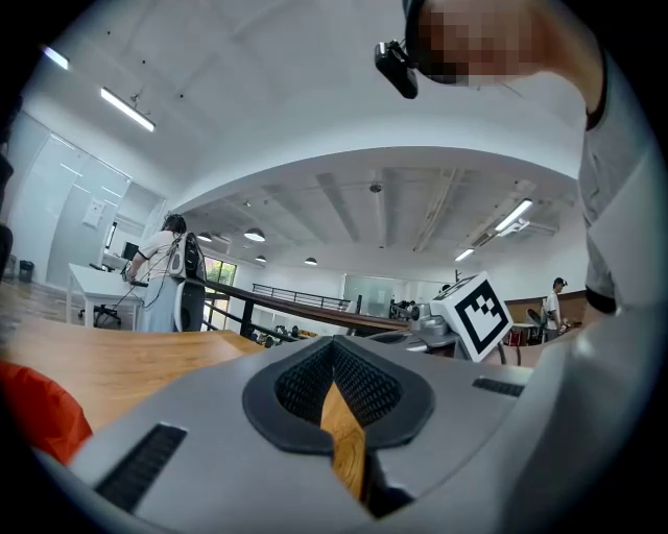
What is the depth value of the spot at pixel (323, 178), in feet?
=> 10.2 ft
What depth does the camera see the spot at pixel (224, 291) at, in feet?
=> 3.9 ft
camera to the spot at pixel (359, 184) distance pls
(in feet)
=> 10.2 ft
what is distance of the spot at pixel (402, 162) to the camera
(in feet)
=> 3.4 ft
